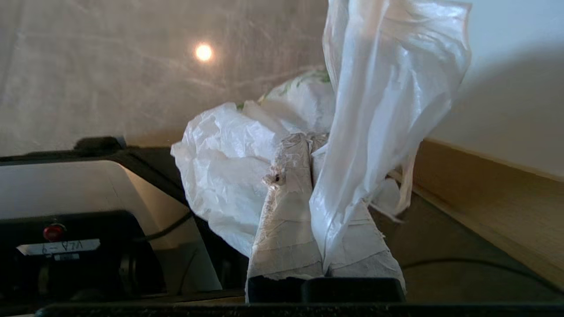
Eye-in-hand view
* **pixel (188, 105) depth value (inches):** 27.5
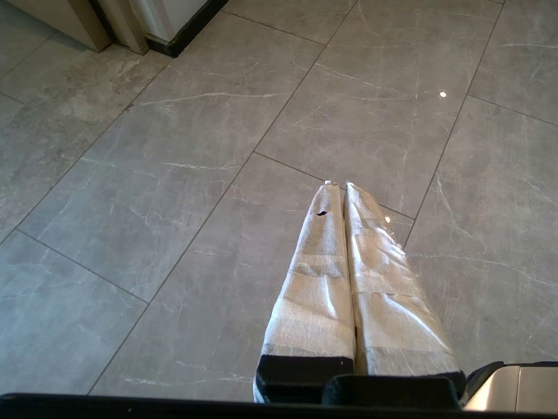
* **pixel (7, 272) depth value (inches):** 32.1
